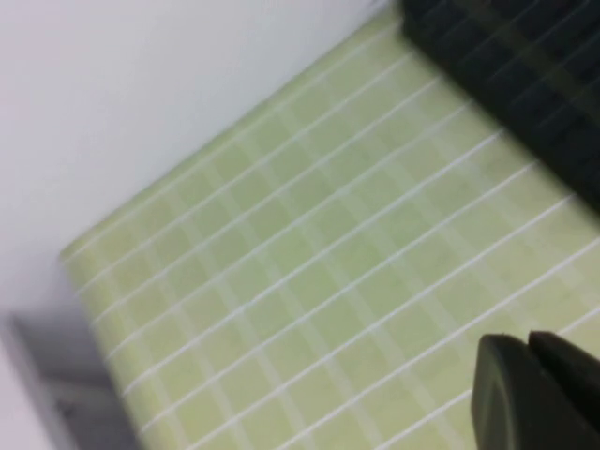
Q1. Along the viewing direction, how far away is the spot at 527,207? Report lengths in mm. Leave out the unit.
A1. 447

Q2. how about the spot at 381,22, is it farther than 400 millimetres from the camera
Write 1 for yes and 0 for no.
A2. 1

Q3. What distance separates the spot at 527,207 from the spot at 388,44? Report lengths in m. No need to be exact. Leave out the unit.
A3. 0.21

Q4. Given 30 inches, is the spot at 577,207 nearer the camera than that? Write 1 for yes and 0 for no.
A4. 1

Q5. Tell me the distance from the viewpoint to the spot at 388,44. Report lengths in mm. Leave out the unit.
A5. 548

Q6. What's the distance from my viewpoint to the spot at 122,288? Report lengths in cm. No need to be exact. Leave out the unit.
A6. 56

